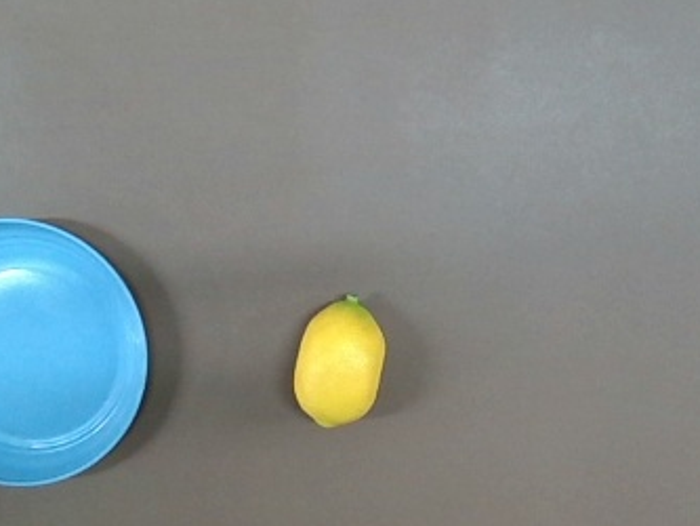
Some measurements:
<question>Grasp planning: width of the lemon, in mm?</question>
<answer>56mm</answer>
<question>Next: overall length of the lemon. Give it in mm.</question>
<answer>93mm</answer>
<question>In three-dimensional space, how far apart are the lemon at pixel [339, 362] and the blue plate at pixel [11, 339], in mm?</question>
<answer>257mm</answer>
